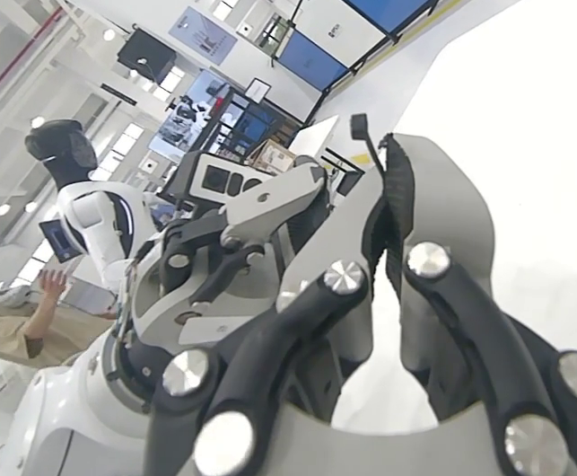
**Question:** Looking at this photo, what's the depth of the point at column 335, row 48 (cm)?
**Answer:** 435.1 cm, roughly.

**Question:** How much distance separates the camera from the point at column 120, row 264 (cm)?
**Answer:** Roughly 150.9 cm from the viewpoint.

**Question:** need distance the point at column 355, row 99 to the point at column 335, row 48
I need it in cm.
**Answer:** approx 89.2 cm

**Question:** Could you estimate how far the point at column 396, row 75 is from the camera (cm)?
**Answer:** The camera is 311.7 cm from the point at column 396, row 75.

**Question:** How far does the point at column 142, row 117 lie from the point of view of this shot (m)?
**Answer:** Estimated at 5.824 m.

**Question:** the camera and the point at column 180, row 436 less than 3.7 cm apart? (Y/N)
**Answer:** N

